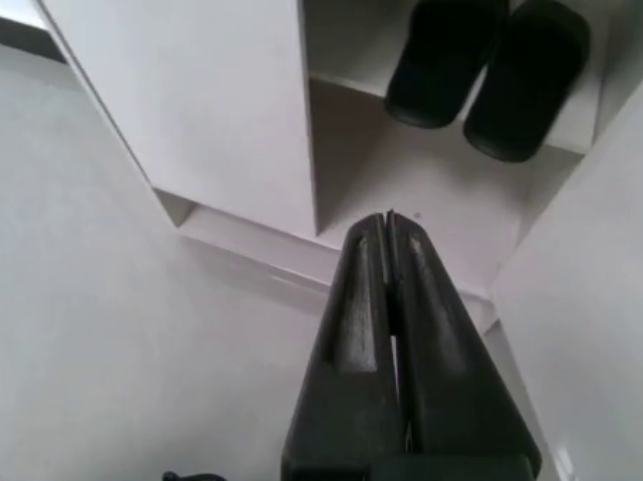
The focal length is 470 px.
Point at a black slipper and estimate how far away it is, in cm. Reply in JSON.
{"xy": [535, 64], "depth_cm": 50.8}
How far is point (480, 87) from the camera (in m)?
0.521
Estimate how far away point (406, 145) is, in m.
0.774
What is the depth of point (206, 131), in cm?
56.1
